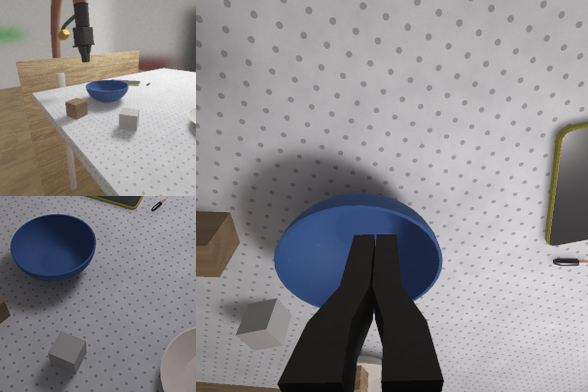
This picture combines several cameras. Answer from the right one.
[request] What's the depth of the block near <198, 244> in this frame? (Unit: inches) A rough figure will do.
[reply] The camera is 10 inches from the block near <198, 244>.
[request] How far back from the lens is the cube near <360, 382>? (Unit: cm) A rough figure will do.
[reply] About 47 centimetres from the camera.
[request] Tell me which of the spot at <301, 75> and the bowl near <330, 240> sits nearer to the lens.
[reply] Closer: the spot at <301, 75>
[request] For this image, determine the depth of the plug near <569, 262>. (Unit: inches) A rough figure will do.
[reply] Looks like 13 inches.
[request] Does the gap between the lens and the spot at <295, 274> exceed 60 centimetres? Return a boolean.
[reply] false
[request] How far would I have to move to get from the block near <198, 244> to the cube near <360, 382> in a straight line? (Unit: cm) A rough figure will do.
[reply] Close to 36 centimetres.
